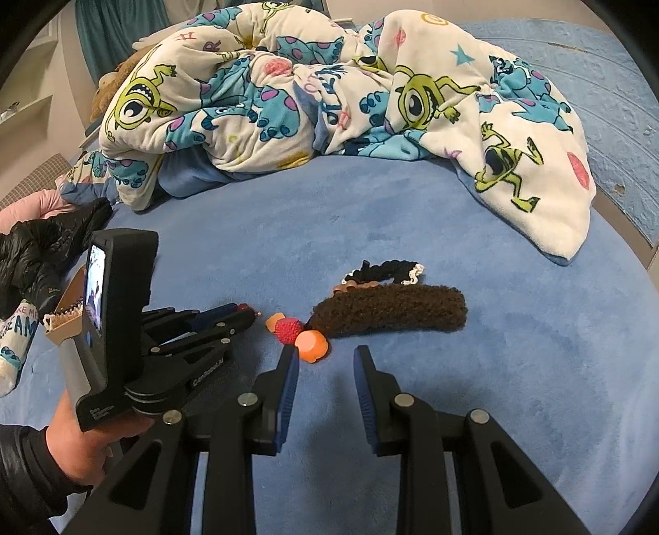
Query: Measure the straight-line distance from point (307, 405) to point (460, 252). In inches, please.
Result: 8.1 inches
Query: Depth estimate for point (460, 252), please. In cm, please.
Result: 23.4 centimetres
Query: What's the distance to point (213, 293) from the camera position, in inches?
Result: 11.2 inches
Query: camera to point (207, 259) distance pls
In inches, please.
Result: 13.4 inches
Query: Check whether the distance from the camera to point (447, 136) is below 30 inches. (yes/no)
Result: Yes
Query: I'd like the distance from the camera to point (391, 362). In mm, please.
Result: 180 millimetres
